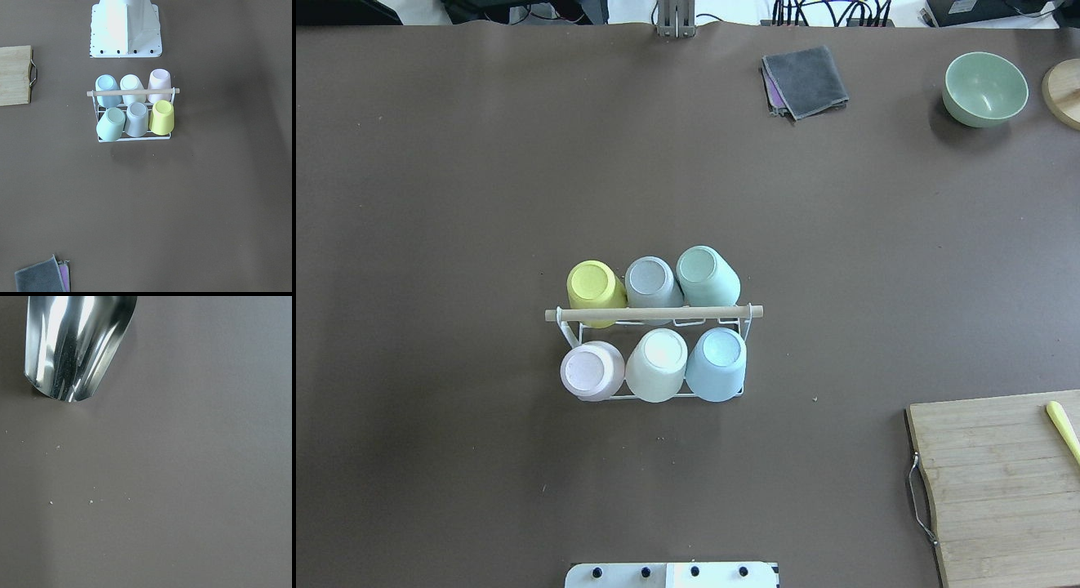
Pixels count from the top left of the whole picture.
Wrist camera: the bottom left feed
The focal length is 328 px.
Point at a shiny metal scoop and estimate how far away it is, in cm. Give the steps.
Location: (78, 326)
Opposite edges: (27, 320), (126, 326)
Size in pixels = √((126 - 27)² + (326 - 320)²) = 99 px
Actual size ≈ 9.3 cm
Distance = focal length · actual size / size in pixels = 328 · 9.3 / 99 = 30.8 cm
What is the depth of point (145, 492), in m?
0.327
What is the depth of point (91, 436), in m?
0.327
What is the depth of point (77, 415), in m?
0.327
